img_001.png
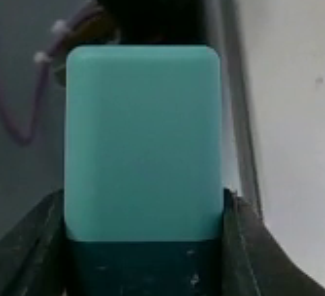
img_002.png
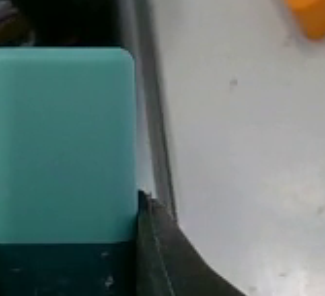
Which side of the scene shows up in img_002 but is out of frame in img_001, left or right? right
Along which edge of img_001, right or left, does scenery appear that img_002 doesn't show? left
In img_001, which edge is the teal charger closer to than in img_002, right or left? right
